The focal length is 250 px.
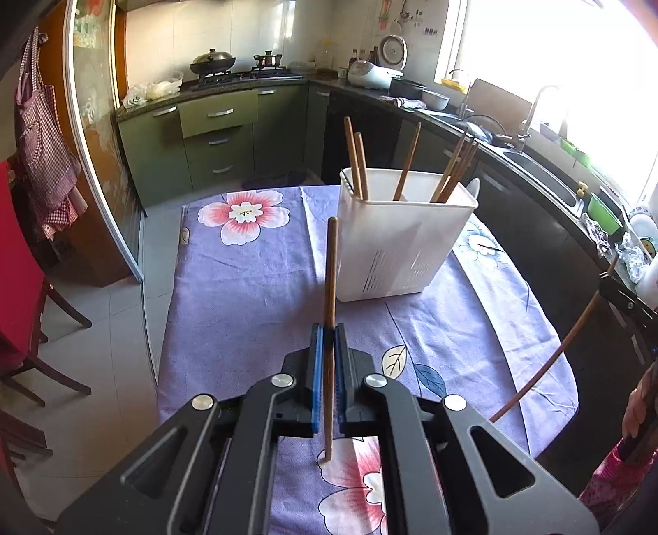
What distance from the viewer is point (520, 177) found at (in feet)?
1.919

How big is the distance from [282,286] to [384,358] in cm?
16.0

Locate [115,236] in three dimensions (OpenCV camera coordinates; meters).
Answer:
(-0.986, -0.153, 0.869)

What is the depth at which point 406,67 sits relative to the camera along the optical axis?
4.143ft

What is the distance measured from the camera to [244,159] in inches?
63.34

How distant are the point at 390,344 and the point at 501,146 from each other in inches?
44.08

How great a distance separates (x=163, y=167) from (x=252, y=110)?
682 millimetres

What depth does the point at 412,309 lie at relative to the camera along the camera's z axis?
32.7cm

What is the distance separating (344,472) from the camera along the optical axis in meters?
0.189

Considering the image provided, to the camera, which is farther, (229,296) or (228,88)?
(228,88)

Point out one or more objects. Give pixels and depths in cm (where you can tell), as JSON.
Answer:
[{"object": "dark wooden chopstick", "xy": [331, 272]}, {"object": "white utensil holder", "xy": [403, 243], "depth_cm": 25.1}, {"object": "purple flowered tablecloth", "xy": [246, 288], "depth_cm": 32.5}]

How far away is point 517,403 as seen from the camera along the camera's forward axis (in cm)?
23.3

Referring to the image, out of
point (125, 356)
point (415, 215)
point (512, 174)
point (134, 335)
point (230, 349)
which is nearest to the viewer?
point (415, 215)

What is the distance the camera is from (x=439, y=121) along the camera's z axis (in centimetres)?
83.8

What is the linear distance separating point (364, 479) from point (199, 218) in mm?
462

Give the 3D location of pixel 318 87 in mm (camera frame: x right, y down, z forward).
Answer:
(-52, -1158, 1312)

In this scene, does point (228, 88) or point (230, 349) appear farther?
point (228, 88)

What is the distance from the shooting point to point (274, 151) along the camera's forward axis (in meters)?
1.674
